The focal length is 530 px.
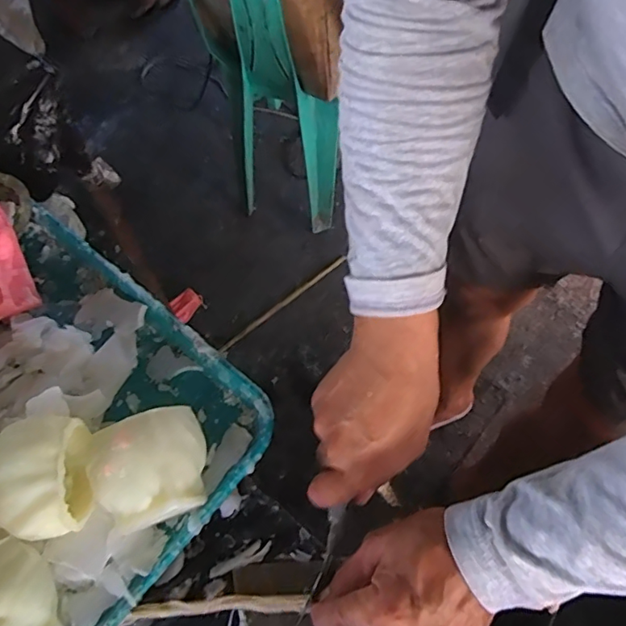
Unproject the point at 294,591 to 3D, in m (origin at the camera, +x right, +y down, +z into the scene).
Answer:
(-0.013, 0.200, 0.371)

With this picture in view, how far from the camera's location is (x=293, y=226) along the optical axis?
4.446 feet

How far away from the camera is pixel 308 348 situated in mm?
1234

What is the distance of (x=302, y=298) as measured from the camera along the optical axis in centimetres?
127.2

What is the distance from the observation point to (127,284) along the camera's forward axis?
1.569ft

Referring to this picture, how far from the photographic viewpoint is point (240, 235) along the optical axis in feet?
4.384

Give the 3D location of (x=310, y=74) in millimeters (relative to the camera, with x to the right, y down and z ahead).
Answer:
(-6, -440, 984)

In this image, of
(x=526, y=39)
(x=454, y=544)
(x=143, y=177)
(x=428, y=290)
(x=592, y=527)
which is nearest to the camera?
(x=592, y=527)

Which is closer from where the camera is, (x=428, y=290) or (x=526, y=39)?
(x=428, y=290)

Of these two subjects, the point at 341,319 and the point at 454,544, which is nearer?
the point at 454,544

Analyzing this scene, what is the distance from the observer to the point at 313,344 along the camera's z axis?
123.9 cm

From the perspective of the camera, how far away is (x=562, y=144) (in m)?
0.446

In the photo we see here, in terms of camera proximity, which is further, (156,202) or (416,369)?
(156,202)

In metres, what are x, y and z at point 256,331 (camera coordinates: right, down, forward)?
(-0.134, 0.043, 1.230)

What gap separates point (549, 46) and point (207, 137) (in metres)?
1.187

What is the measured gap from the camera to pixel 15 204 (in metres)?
0.515

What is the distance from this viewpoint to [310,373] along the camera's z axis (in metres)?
1.214

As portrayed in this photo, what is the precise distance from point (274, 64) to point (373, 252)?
75.3 centimetres

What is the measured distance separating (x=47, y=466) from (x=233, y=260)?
99.2 centimetres

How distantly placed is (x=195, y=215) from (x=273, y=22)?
0.679 m

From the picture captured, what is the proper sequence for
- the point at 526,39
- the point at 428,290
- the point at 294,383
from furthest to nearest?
the point at 294,383, the point at 526,39, the point at 428,290

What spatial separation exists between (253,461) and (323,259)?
37.52 inches
